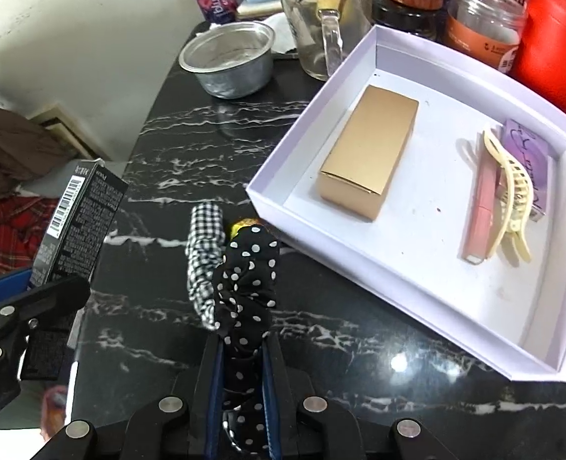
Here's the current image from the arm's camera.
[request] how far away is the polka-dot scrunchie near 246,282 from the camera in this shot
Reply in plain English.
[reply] It's about 113 mm away.
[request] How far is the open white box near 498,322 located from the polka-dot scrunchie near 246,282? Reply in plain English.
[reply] That's roughly 184 mm.
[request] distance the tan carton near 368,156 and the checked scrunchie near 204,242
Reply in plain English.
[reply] 127 mm
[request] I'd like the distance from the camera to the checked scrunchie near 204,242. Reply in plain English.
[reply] Roughly 209 mm.
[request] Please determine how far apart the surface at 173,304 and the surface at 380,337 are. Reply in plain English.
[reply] I get 152 mm.
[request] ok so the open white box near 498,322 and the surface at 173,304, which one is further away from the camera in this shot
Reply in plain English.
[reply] I think the surface at 173,304.
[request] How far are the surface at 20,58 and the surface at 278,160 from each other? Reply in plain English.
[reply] approx 711 mm
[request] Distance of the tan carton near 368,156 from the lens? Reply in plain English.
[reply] I'd estimate 197 mm.
